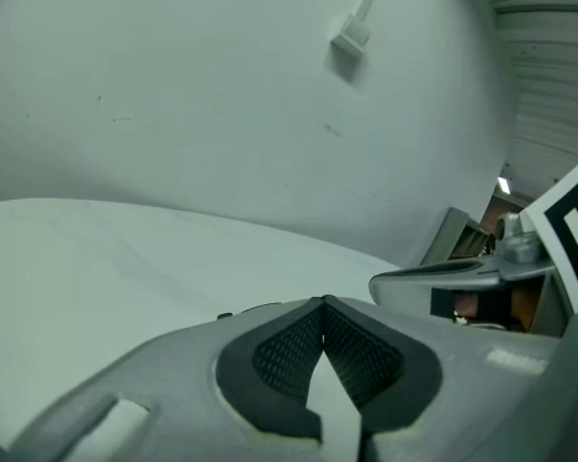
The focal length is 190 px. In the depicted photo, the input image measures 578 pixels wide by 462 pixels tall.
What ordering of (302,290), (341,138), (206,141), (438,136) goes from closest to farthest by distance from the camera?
(302,290)
(206,141)
(341,138)
(438,136)

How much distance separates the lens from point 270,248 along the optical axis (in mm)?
451

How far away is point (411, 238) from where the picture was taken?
0.859 meters

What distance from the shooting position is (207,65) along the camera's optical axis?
315 millimetres

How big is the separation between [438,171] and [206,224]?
99.3cm

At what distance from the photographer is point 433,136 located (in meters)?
0.586

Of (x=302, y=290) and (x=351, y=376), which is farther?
(x=302, y=290)

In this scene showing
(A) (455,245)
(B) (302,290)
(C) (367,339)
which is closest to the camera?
(C) (367,339)

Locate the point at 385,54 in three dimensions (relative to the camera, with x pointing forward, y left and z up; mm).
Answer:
(376, -277, 552)

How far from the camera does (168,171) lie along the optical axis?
0.410 m

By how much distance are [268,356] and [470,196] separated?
160.7 centimetres

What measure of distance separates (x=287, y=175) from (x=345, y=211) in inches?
9.92

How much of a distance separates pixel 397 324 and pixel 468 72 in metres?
1.252

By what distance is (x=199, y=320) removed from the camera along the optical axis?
0.235m

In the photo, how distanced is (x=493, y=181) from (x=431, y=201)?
117.5 centimetres

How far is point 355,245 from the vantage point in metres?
0.726

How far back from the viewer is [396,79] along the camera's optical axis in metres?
0.427

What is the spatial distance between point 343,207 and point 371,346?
58.3 cm

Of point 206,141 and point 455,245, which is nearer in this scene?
point 206,141

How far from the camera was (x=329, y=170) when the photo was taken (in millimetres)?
533

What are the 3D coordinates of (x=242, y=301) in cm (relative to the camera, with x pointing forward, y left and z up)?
(29.0, 7.4, -10.9)

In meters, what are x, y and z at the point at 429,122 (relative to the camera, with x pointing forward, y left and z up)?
(0.546, -0.566, 0.444)

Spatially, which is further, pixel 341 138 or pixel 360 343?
pixel 341 138
